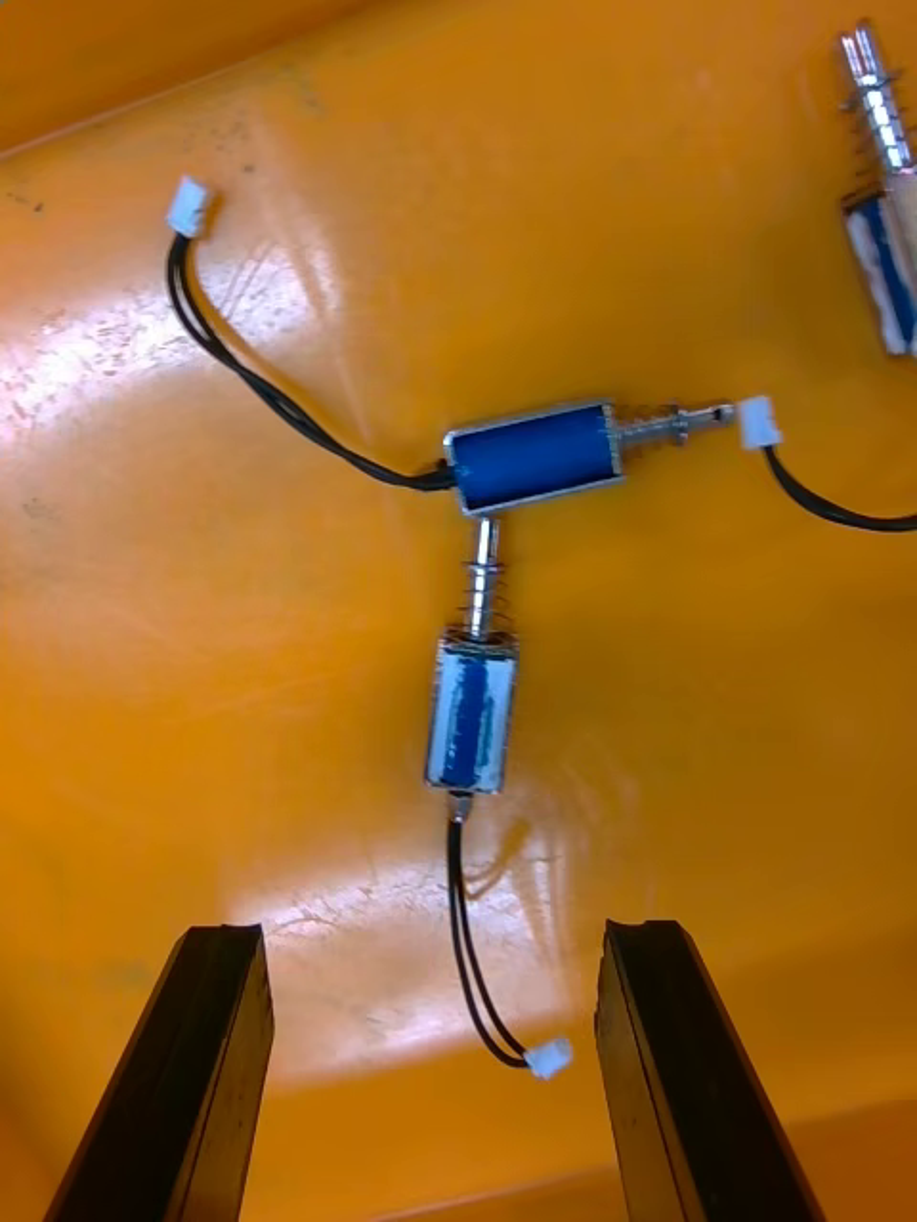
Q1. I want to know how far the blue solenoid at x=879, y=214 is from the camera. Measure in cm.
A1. about 12.1 centimetres

